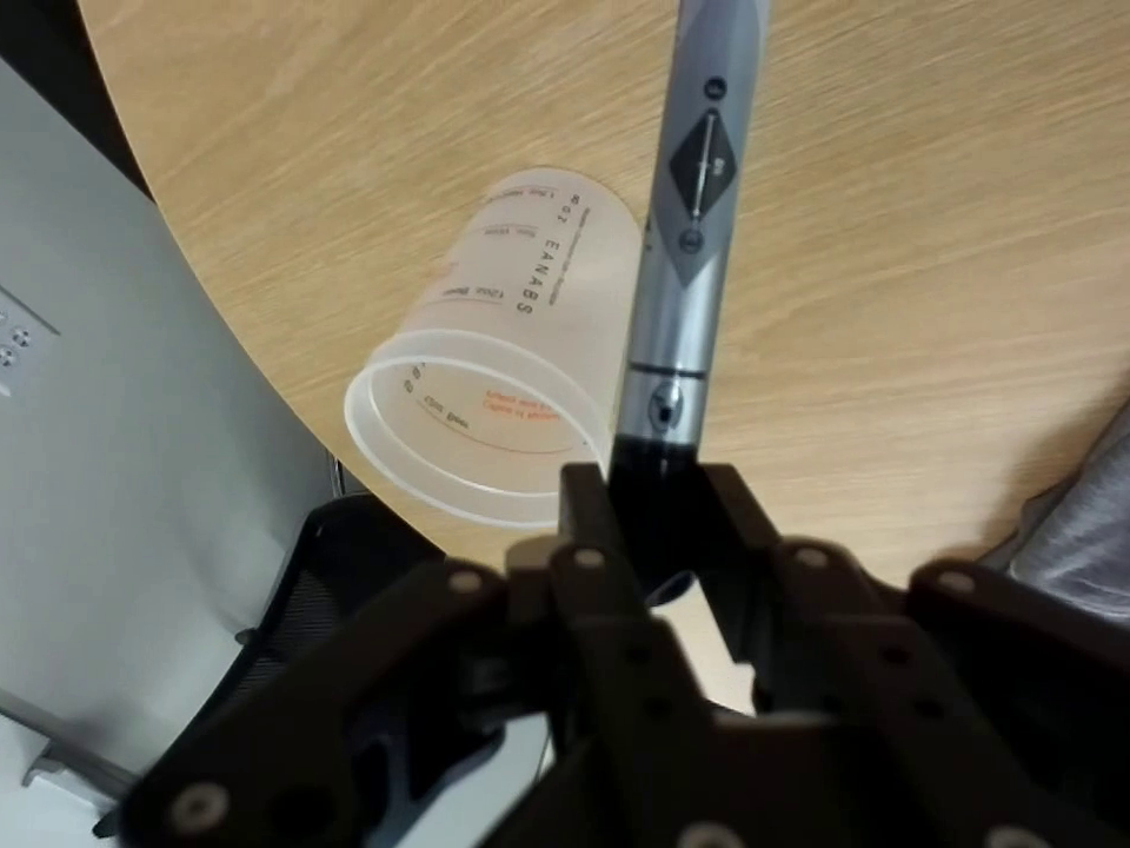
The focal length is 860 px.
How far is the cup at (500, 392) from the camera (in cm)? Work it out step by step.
Actual size: about 13.2 cm
Endpoints: (424, 500), (629, 213)
Apparent size = sqrt((629 - 424)^2 + (500 - 213)^2) = 353 px
Depth = focal length * actual size / apparent size = 860 * 13.2 / 353 = 32.2 cm
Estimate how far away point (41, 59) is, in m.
1.291
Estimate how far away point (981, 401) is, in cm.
35.5
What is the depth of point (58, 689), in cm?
120.9
